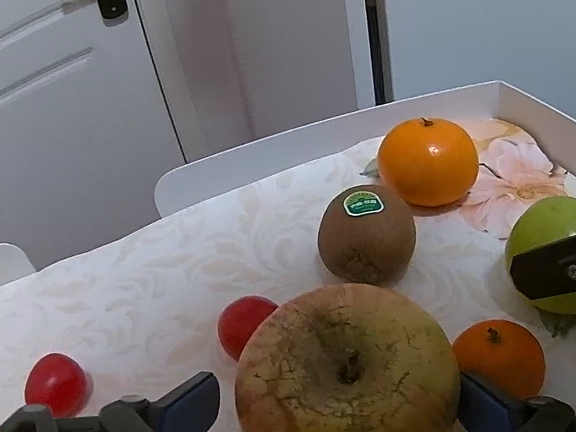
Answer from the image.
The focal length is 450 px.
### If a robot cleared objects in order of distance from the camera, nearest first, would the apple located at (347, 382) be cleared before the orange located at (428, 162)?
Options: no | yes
yes

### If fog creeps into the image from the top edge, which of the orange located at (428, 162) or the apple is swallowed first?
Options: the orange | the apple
the orange

